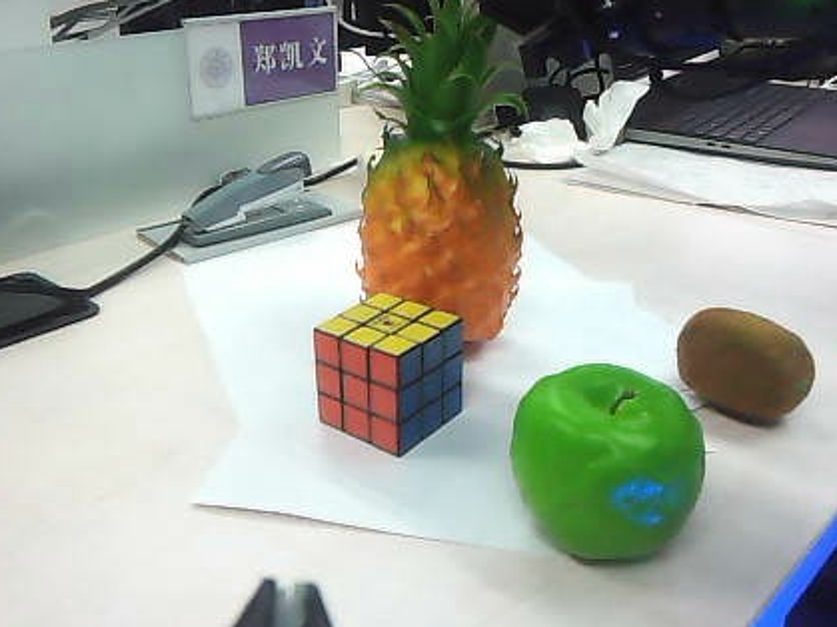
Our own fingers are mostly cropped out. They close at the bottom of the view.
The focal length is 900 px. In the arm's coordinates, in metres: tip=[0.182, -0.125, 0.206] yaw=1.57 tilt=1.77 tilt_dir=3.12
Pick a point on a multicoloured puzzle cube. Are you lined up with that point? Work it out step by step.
Multicoloured puzzle cube: at (388, 372)
Spot straight below the gripper: below the image
Error right in the image ≈ 0.001 m
Error up in the image ≈ 0.323 m
Image right, in the arm's axes = (cos(yaw), sin(yaw)) = (cos(1.57), sin(1.57)) = (0.001, 1.000)
Image up, in the arm's axes = (-sin(yaw), cos(yaw)) = (-1.000, 0.001)
Move = error right × image right + error up × image up = 0.001 × (0.001, 1.000) + 0.323 × (-1.000, 0.001) = (-0.323, 0.001) m
Goal = tip + move = (0.182, -0.125) + (-0.323, 0.001) = (-0.141, -0.124) m
Distance to move = √((-0.323)² + 0.001²) = 0.323 m
Lined up (within 0.02 m)? 0.323 ≥ 0.02, so no
